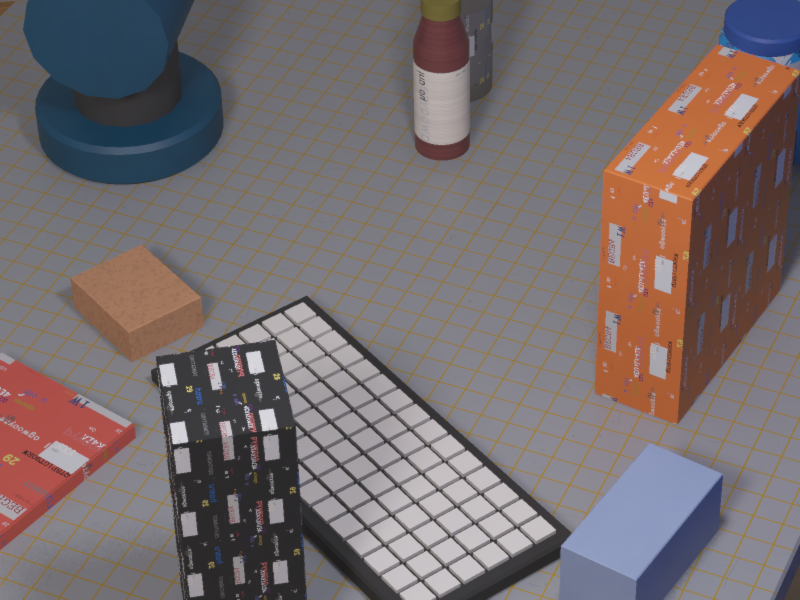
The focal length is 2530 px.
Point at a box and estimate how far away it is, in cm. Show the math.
Position in the image: (137, 302)
Edge pixels: (93, 324), (181, 280)
Size in pixels = √((181 − 93)² + (324 − 280)²) = 98 px
Real size ≈ 6.9 cm
Depth = focal length × real size / size in pixels = 2530 × 6.9 / 98 = 178.1 cm
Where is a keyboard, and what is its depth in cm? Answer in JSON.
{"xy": [395, 474], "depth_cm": 164.5}
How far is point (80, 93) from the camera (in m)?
1.910
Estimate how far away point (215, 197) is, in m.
1.901
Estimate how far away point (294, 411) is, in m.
1.693
